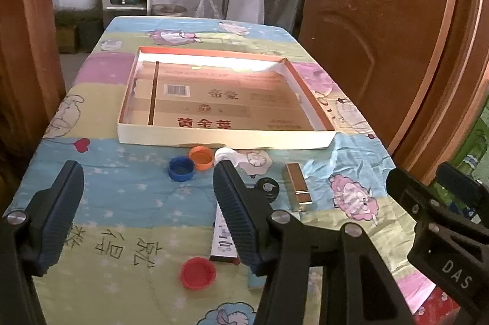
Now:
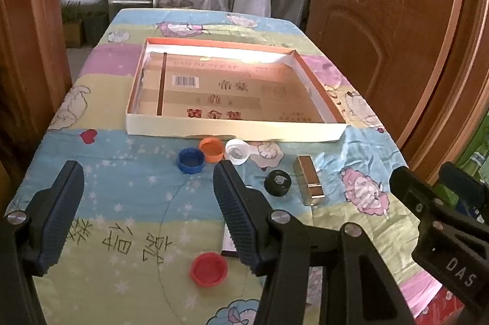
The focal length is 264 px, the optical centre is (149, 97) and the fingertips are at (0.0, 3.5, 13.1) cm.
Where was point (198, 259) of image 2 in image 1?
[187, 263]
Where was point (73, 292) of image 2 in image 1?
[65, 292]
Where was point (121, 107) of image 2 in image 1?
[113, 116]
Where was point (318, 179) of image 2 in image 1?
[306, 186]
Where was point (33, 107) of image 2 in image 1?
[26, 114]
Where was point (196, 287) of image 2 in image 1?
[185, 290]
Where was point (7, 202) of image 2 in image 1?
[3, 206]
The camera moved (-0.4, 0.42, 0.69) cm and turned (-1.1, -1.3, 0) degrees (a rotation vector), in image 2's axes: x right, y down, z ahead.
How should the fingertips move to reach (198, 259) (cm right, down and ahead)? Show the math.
Same point in image 1: (187, 263)
Lens distortion: too large to triangulate
Depth by eye ≈ 19.2 cm
Right of the camera ≈ 4.2 cm
Down from the camera ≈ 13.9 cm
From the fingertips = (right, down, depth) − fingertips = (4.2, 13.9, 19.2) − (0.0, 3.5, 13.1) = (4.2, 10.4, 6.1) cm
Between the fingers? no
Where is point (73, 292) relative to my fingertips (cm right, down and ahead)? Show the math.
Same point in image 1: (65, 292)
Lens distortion: too large to triangulate
Depth by eye ≈ 16.5 cm
Right of the camera ≈ -6.2 cm
Down from the camera ≈ 16.0 cm
From the fingertips = (right, down, depth) − fingertips = (-6.2, 16.0, 16.5) − (0.0, 3.5, 13.1) = (-6.2, 12.5, 3.4) cm
Between the fingers? no
